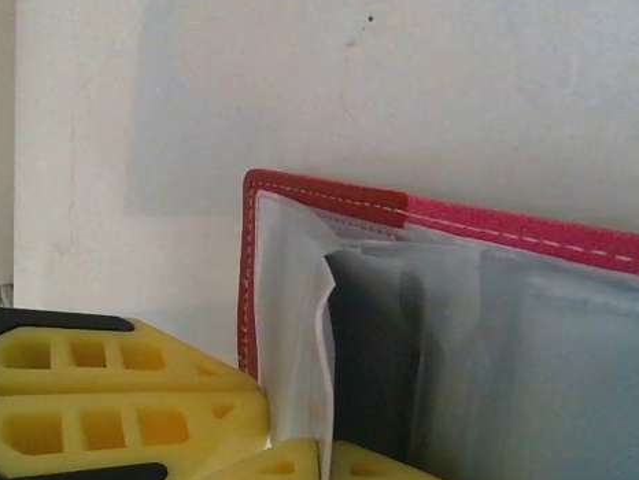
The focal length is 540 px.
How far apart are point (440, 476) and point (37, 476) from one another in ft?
0.222

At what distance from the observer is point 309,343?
0.110 meters

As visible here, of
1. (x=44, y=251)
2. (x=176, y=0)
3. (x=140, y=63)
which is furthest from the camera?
(x=44, y=251)

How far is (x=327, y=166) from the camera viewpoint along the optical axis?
121 mm

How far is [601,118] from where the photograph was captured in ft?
0.240

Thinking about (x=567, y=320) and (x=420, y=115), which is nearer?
(x=567, y=320)

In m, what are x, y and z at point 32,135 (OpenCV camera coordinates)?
(-0.214, -0.078, 0.404)

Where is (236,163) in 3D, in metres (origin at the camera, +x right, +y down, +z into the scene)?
(-0.023, -0.021, 0.153)

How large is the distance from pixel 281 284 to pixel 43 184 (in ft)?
1.048

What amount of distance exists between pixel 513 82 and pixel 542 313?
35 millimetres

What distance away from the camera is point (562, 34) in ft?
0.255

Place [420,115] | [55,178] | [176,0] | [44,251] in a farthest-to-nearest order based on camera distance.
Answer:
[44,251]
[55,178]
[176,0]
[420,115]

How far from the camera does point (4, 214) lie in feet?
1.808

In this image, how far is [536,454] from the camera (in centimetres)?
7.9

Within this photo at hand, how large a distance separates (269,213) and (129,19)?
141mm

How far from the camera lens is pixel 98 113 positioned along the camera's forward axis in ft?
0.862

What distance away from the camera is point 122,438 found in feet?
0.340

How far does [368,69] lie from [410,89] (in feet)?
0.044

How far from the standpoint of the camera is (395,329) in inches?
3.82

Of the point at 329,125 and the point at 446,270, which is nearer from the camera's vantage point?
the point at 446,270

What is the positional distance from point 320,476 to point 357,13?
89mm

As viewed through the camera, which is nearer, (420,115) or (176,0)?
(420,115)

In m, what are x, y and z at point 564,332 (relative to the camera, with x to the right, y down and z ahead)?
(0.035, 0.013, 0.075)
